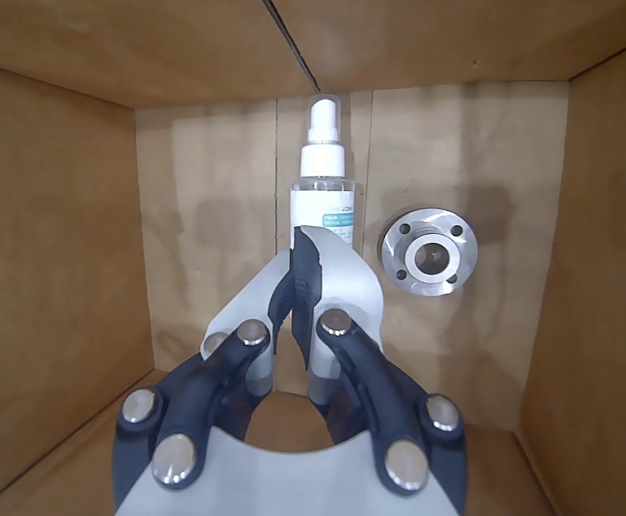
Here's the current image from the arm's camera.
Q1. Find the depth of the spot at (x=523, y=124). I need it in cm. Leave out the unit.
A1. 17.4

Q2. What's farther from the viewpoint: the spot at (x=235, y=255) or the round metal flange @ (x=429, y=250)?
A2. spot at (x=235, y=255)

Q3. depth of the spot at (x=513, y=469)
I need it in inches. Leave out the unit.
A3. 7.0

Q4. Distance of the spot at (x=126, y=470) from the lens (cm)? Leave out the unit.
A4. 6.1

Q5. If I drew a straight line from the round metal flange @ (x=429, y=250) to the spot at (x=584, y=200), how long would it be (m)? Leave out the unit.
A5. 0.081

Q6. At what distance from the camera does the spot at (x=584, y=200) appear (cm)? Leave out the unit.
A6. 15.4

